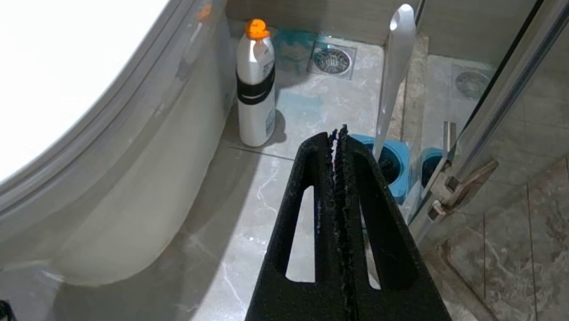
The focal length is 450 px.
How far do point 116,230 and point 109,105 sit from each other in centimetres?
26.2

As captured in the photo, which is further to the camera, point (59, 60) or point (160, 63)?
point (160, 63)

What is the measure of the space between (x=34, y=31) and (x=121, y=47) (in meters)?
0.083

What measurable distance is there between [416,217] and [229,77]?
43.0 cm

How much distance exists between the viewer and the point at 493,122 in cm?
37.1

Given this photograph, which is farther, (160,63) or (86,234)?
(86,234)

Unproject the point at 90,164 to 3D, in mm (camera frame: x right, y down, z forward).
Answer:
(-167, 3, 386)

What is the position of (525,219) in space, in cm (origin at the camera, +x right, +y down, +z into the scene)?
(40.1, 9.9, 75.1)

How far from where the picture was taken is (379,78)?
0.957 metres

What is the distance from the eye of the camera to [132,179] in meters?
0.548

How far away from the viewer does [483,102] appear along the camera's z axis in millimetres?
379

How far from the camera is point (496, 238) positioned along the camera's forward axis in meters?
0.728

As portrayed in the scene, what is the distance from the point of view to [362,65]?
972 mm

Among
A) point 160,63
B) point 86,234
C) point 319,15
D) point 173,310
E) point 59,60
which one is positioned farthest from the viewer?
point 319,15

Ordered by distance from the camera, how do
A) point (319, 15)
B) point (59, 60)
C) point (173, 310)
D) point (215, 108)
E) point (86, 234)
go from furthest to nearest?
1. point (319, 15)
2. point (215, 108)
3. point (173, 310)
4. point (86, 234)
5. point (59, 60)

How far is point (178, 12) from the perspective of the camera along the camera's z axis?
17.36 inches

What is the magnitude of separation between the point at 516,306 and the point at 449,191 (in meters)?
0.325

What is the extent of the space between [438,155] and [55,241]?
406mm

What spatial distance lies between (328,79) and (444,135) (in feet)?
1.591

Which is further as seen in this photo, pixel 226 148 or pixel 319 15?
pixel 319 15

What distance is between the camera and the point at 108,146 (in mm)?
398

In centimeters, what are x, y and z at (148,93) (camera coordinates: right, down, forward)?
(-13.1, -6.4, 42.9)

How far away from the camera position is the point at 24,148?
1.096 ft
